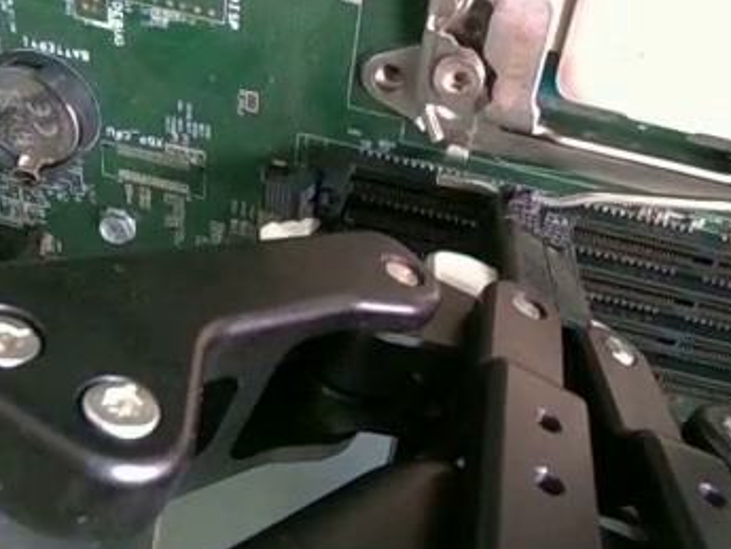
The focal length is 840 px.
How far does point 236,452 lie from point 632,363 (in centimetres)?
5.9

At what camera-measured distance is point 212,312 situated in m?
0.09

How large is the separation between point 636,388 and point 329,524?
5.7cm

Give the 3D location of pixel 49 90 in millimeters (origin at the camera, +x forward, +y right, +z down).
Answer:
(162, -58, -34)

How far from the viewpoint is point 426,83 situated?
14.5 centimetres

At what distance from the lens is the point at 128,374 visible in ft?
0.26

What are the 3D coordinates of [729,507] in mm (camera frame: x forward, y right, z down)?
(90, 41, 26)

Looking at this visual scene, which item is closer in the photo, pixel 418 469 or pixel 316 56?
pixel 418 469

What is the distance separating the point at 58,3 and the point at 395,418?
3.95 inches

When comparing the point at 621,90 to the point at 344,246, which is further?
the point at 621,90

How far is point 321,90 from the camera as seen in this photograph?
0.16m

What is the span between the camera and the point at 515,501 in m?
0.08

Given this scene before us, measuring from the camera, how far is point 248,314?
0.304ft

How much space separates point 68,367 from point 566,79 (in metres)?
0.09

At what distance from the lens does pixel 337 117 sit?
0.16 metres

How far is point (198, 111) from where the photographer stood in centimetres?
16.4

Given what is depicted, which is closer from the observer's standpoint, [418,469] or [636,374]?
[418,469]

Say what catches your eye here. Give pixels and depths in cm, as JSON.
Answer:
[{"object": "coin battery", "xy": [30, 115], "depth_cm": 16.6}, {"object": "thin metal locking lever", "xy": [693, 202], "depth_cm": 14.9}]
